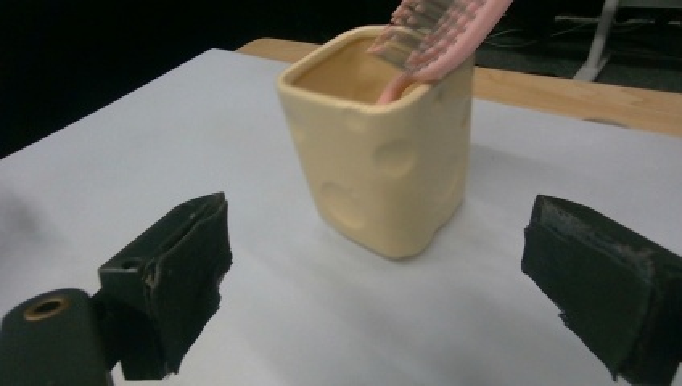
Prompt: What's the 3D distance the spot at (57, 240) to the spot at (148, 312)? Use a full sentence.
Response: The spot at (148, 312) lies at a distance from the spot at (57, 240) of about 0.313m.

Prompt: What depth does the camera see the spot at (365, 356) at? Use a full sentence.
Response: The spot at (365, 356) appears at a camera distance of 0.179m.

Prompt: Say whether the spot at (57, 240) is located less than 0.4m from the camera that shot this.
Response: Yes

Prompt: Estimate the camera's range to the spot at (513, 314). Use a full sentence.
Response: Along the camera's viewing axis, the spot at (513, 314) is 0.179m out.

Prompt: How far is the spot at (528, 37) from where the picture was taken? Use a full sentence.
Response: From the look of it, the spot at (528, 37) is 1.659m from the camera.

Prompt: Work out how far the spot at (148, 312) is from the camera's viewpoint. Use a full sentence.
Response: From where the picture was taken, the spot at (148, 312) is about 0.061m away.

